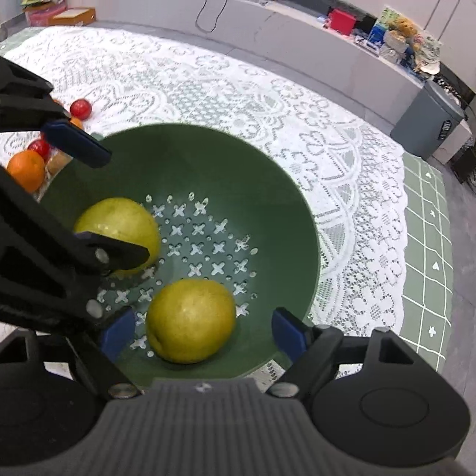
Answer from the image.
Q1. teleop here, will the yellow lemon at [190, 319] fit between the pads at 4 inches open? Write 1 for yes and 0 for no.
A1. 1

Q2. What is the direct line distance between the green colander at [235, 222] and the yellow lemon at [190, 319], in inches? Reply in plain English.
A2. It's about 4.8 inches.

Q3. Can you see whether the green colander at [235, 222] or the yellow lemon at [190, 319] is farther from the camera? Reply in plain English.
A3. The green colander is farther.

